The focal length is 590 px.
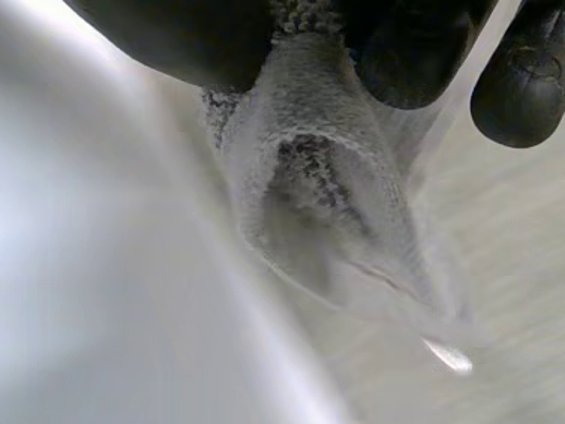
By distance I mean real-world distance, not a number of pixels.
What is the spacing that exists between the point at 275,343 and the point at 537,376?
25.0 centimetres

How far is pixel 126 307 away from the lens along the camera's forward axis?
46.0cm

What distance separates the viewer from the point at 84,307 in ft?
1.397

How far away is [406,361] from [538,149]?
0.244 metres

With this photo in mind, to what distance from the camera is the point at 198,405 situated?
1.502ft

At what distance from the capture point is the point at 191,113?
69.9 centimetres

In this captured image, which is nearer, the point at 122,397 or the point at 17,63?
the point at 122,397

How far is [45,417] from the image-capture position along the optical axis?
354 mm

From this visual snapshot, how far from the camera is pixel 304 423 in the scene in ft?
1.834

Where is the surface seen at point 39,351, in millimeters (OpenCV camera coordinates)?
(-145, 83, 376)

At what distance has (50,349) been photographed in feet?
1.255

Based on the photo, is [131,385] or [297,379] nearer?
[131,385]

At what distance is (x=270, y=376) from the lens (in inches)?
22.02

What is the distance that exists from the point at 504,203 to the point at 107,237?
35.6 centimetres

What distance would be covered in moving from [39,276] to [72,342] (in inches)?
1.98

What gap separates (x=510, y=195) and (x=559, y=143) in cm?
6.6

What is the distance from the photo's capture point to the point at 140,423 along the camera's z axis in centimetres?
40.2

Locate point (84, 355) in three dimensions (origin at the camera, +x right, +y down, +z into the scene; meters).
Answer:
(-0.126, 0.091, 0.400)

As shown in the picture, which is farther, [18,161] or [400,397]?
[400,397]

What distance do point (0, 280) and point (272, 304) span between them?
31.1 centimetres

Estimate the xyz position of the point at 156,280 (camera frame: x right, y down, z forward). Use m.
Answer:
(-0.104, 0.056, 0.511)
